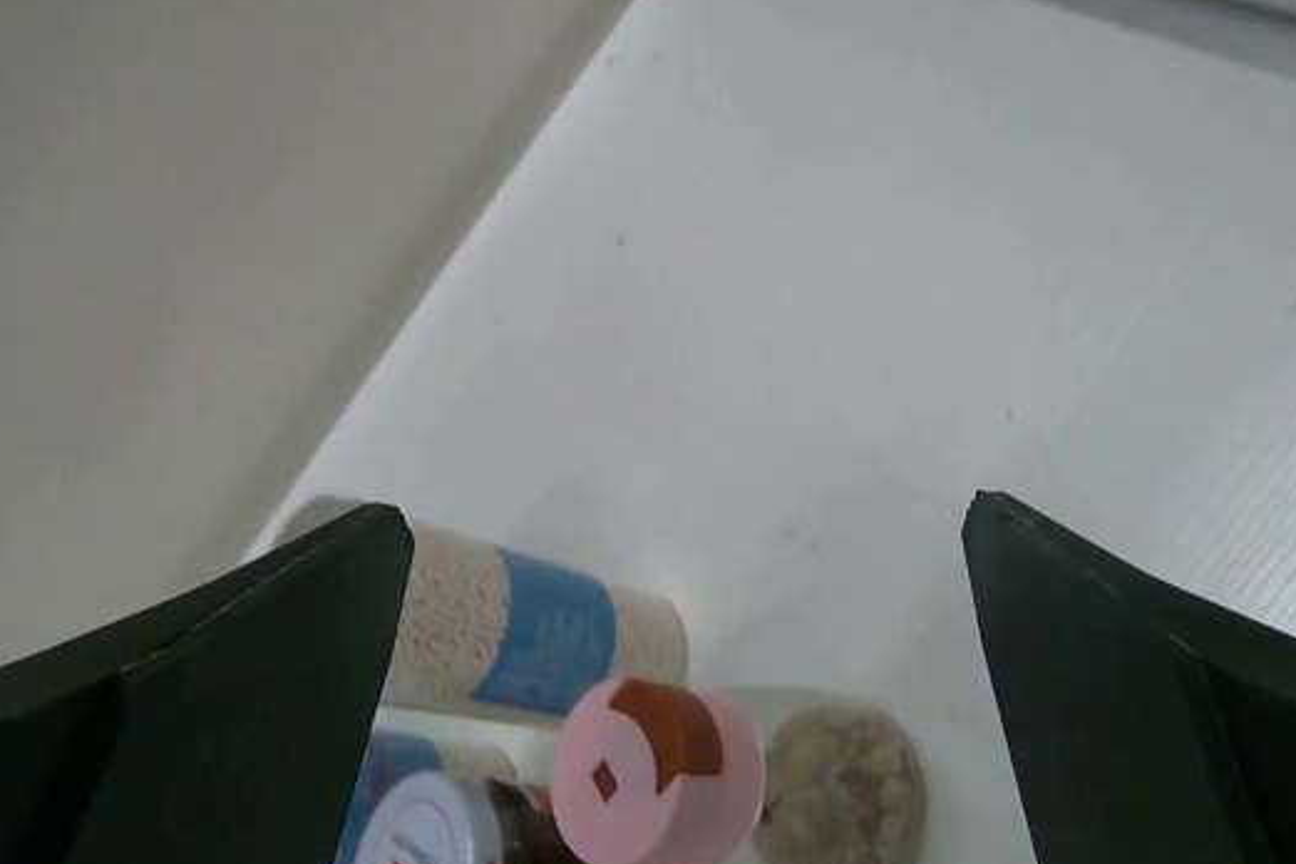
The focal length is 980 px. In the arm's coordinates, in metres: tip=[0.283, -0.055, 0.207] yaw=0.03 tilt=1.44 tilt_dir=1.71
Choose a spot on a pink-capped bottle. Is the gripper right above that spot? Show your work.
Pink-capped bottle: pixel (780, 793)
Where the gripper would land: (1136, 716)
Offset right in the picture ≈ -0.090 m
Offset up in the picture ≈ -0.015 m
Picture right, in the arm's axes = (cos(yaw), sin(yaw)) = (cos(0.03), sin(0.03)) = (1.000, 0.030)
Picture up, in the arm's axes = (-sin(yaw), cos(yaw)) = (-0.030, 1.000)
Move = offset right · picture right + offset up · picture up = -0.090 · (1.000, 0.030) + (-0.015) · (-0.030, 1.000) = (-0.090, -0.018) m
Goal = tip + move = (0.283, -0.055) + (-0.090, -0.018) = (0.193, -0.073) m
Length of the move = √((-0.090)² + (-0.018)²) = 0.092 m
Lined up (within 0.02 m)? 0.092 ≥ 0.02, so no
